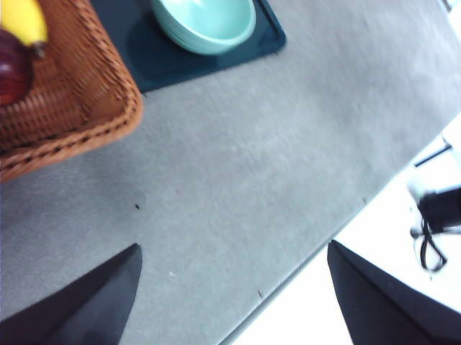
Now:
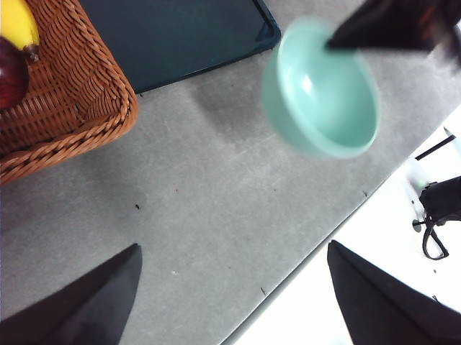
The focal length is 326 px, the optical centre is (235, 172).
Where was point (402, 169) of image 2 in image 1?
[401, 176]
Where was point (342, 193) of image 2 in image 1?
[341, 199]
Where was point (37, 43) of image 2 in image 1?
[44, 39]
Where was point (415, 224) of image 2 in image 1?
[412, 234]
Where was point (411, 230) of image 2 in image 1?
[409, 237]
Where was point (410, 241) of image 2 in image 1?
[407, 250]
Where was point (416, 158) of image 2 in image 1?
[415, 165]
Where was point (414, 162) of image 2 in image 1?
[413, 170]
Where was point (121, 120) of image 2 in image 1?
[124, 119]
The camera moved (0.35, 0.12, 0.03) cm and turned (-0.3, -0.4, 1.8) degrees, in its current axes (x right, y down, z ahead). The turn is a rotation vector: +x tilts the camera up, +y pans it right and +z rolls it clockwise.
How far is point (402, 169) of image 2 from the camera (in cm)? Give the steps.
Same point in image 1: (401, 176)
Lens distortion: small
Without the rotation = (401, 176) rotated by (0.3, 0.4, -1.8) degrees = (404, 169)
Shift in x = 404 - 402 = 2 px, too small to triangulate
Depth ≈ 52.9 cm
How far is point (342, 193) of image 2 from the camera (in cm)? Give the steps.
Same point in image 1: (341, 199)
Lens distortion: small
Without the rotation = (341, 199) rotated by (0.3, 0.4, -1.8) degrees = (344, 194)
Shift in x = 344 - 342 = 2 px, too small to triangulate
Depth ≈ 44.9 cm
